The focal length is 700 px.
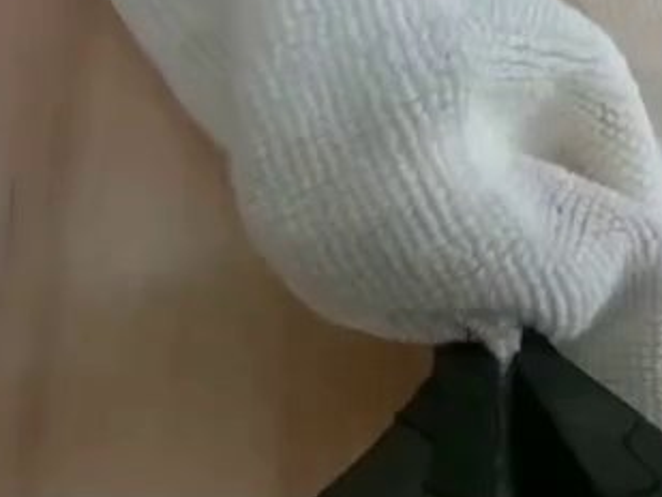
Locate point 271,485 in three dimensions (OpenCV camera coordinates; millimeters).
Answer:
(-10, 42, 128)

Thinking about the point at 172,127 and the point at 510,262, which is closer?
the point at 510,262

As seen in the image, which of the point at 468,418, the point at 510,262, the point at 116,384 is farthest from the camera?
the point at 116,384

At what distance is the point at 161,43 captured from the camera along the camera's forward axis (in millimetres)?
126

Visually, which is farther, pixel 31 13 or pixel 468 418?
pixel 31 13

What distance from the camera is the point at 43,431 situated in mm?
124

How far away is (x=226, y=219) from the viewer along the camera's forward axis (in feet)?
0.434

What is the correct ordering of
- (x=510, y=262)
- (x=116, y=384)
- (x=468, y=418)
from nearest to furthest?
(x=468, y=418) → (x=510, y=262) → (x=116, y=384)

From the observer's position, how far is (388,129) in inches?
4.23

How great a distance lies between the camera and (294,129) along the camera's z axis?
0.111 metres

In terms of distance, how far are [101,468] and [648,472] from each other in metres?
0.094

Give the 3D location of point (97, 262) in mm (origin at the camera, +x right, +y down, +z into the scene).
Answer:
(-39, 2, 128)

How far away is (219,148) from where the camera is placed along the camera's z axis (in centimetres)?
13.3

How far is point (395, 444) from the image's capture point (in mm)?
69

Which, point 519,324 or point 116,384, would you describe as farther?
point 116,384

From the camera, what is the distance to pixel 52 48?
0.431ft

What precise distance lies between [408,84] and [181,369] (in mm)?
63

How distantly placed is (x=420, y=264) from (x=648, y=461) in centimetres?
4.9

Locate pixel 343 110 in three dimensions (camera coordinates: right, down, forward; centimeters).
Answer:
(0.2, -2.1, 11.0)

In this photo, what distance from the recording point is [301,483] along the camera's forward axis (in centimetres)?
12.9

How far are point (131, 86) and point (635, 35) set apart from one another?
10.1 cm

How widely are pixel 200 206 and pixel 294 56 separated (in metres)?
0.035
